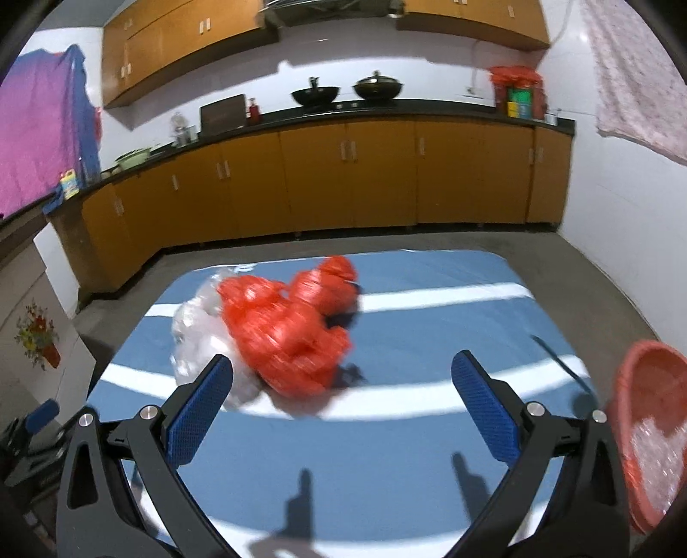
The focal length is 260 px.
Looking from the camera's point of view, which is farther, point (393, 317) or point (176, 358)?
point (393, 317)

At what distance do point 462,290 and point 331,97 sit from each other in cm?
157.5

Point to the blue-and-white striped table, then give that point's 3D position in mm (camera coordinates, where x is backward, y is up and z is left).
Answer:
[430,326], at (-266, -49, -91)

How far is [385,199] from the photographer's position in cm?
148.9

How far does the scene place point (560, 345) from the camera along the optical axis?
0.681 ft

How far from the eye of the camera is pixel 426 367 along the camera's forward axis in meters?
0.223

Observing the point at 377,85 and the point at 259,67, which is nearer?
the point at 377,85

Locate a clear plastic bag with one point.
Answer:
[202,339]

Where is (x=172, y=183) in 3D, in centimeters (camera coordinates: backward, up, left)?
(-146.3, 66.5, 117.3)

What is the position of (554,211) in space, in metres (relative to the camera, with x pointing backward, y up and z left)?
(-1.395, 0.486, -1.503)

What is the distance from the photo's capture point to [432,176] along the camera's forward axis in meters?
1.390

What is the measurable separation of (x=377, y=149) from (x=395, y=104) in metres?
0.532

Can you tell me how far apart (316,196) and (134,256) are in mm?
1387

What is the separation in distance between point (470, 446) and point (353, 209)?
1.489 m

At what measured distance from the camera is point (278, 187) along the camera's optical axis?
148.4cm

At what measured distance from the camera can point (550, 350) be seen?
0.679 feet

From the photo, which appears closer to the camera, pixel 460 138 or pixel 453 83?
pixel 460 138

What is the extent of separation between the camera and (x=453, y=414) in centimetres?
17.9

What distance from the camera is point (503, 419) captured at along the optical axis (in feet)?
0.208
